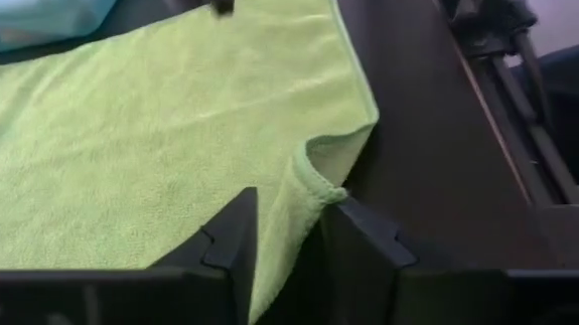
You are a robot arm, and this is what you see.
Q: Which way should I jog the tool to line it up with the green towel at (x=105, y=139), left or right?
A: Looks like left.
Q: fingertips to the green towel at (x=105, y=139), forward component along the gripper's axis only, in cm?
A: The green towel at (x=105, y=139): 13.6 centimeters.
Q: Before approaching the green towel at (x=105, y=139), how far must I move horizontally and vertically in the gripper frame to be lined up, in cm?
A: Shift 12.9 centimeters left and 2.3 centimeters down.
